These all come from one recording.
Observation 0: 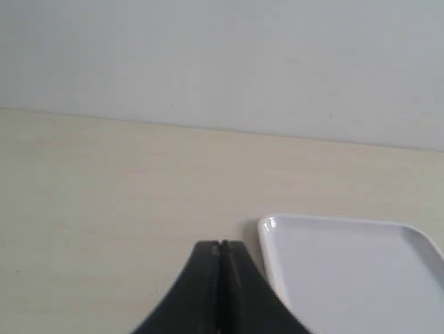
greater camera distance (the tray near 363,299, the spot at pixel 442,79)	The spot at pixel 442,79.
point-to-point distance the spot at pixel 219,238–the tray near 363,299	5.8 inches.
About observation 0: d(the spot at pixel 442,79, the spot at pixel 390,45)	4.1 inches.
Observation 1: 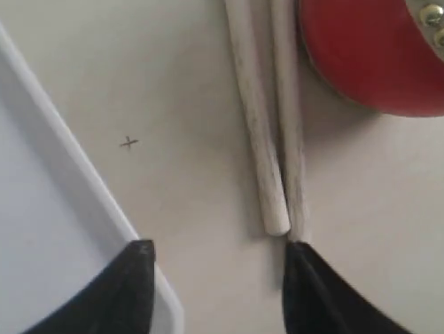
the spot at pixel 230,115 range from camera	10.1 inches.
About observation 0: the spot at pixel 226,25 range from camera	23.5 inches.
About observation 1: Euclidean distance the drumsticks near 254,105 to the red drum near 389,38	3.3 inches.
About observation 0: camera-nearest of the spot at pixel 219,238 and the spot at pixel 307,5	The spot at pixel 219,238.
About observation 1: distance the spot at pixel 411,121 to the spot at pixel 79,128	8.7 inches.
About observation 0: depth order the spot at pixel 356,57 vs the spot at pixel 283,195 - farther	The spot at pixel 356,57.
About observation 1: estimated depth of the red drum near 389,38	7.8 inches.
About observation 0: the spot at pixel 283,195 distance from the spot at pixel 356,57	9.7 inches.
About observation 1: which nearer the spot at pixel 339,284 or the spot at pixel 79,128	The spot at pixel 339,284.
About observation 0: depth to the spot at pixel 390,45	24.8 inches.
